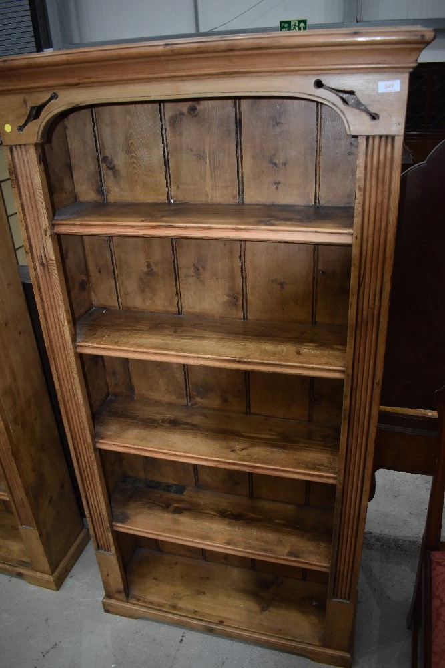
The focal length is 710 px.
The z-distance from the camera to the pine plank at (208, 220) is 1.96 m.
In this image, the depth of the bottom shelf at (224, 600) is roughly 2.66 m.
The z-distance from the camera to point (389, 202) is 1.80 m.
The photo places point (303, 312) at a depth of 2.24 m.
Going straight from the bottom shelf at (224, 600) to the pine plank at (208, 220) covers 1.48 m.
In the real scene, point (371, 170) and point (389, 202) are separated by 0.09 m, point to point.
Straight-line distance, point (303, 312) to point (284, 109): 0.62 m.
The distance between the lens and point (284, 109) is 2.01 m.
